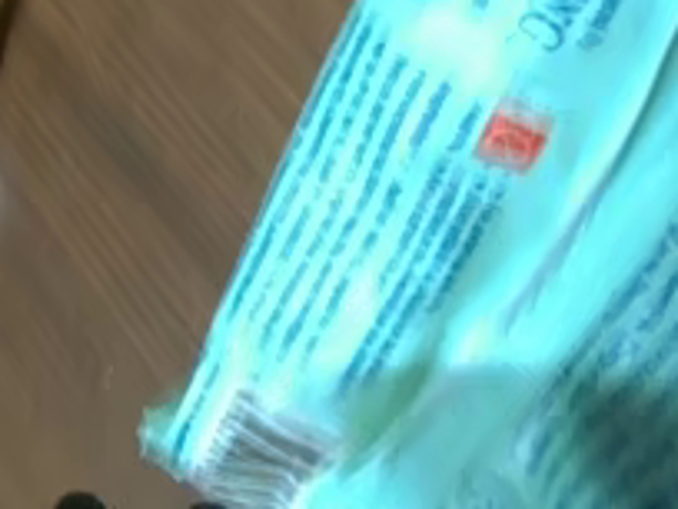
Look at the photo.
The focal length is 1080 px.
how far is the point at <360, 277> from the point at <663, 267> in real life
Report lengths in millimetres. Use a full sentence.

The direct distance between the point at <663, 267> and the point at <360, 277> works out to 32 mm.

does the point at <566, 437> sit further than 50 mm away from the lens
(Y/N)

Y

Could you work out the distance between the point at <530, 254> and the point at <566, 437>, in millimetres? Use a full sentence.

The distance separating the point at <530, 254> and the point at <566, 437> is roughly 17 mm.

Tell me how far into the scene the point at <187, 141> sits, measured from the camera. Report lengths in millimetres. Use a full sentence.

The point at <187, 141> has a depth from the camera of 173 mm.

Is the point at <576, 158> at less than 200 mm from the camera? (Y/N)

Y

